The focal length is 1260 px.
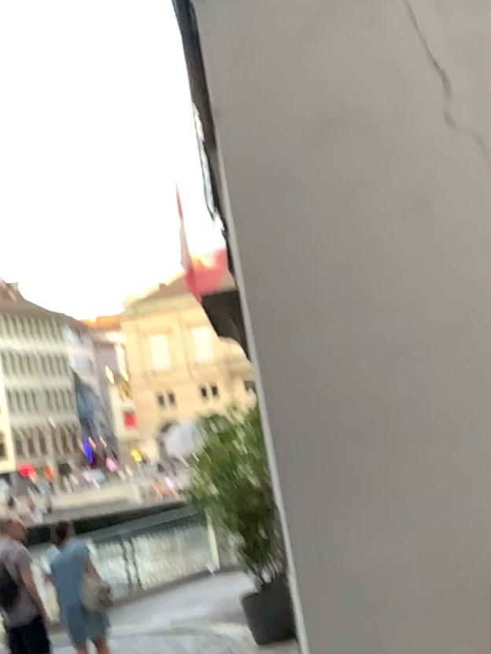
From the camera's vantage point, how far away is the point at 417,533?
454cm

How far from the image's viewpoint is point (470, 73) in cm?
464

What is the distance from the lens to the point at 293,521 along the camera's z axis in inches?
180

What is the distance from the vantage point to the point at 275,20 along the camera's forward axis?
15.6ft

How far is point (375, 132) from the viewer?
4.66 metres

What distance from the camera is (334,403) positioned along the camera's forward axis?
4.59 meters

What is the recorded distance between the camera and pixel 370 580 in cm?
455

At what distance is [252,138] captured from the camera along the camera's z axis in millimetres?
4706

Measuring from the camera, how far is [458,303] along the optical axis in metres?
4.57
